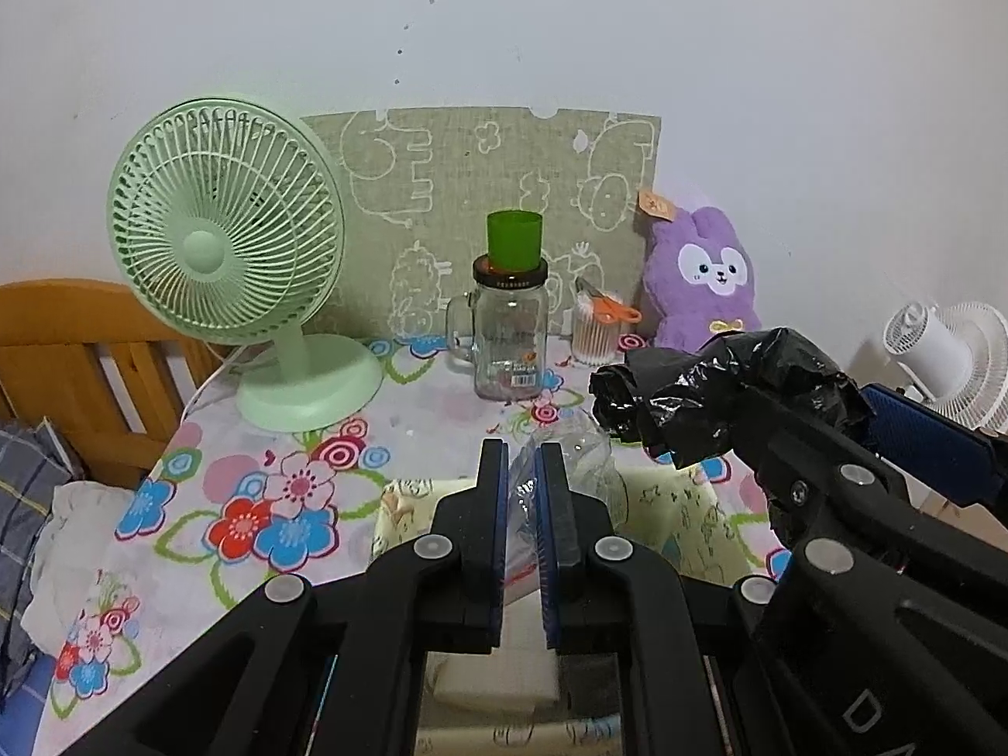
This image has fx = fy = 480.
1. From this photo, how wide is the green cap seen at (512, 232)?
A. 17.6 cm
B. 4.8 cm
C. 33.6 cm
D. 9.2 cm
B.
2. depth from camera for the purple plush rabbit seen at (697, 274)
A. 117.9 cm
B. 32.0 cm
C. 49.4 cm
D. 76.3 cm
C.
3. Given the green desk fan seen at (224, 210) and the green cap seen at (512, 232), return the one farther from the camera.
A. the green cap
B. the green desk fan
A.
